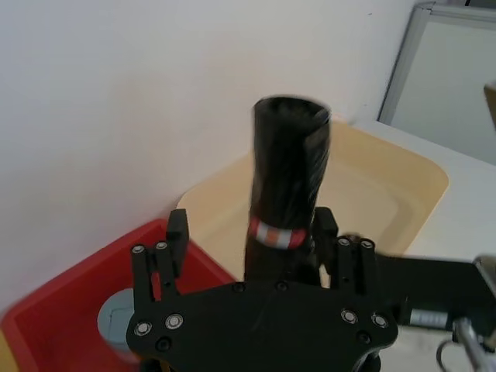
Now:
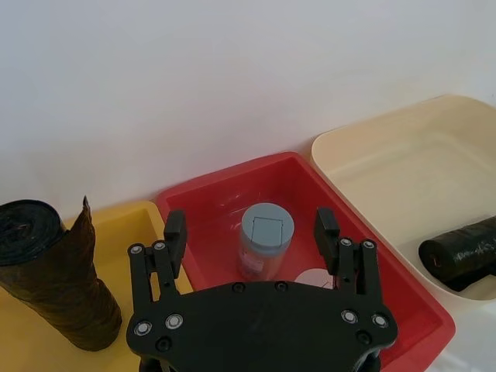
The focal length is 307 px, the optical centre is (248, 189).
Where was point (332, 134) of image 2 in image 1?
[198, 189]
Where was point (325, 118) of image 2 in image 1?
[184, 177]
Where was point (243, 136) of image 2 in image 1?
[93, 222]
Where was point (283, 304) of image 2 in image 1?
on the gripper
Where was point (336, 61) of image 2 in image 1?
[168, 128]
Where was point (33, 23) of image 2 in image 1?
out of view
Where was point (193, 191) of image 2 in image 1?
[49, 296]
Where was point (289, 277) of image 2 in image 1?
hidden
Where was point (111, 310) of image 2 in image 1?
out of view
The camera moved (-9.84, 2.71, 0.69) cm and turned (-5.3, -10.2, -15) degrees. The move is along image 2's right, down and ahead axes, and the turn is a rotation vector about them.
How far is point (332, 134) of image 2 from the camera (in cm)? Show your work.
In image 1: (198, 189)
Lens distortion: small
With the camera's turn undone = (198, 189) rotated by (5.3, 10.2, 15) degrees = (258, 155)
Parallax in x = 258 − 332 = -74 px
Pixels from centre = 258 − 248 = 10 px
Depth = (focal length × move right − pixels from centre × move ahead) ÷ parallax = (307 × (-9.84) − 10 × 0.69) ÷ (-74) = (-3020.88 − 6.9) ÷ (-74) = -3027.78 ÷ (-74) = 40.9 cm
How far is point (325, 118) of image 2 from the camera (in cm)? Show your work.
In image 1: (184, 177)
Lens distortion: small
With the camera's turn undone = (184, 177) rotated by (5.3, 10.2, 15) degrees = (248, 140)
Parallax in x = 248 − 325 = -77 px
Pixels from centre = 248 − 248 = 0 px
Depth = (focal length × move right − pixels from centre × move ahead) ÷ parallax = (307 × (-9.84) − 0 × 0.69) ÷ (-77) = (-3020.88 − 0) ÷ (-77) = -3020.88 ÷ (-77) = 39.2 cm
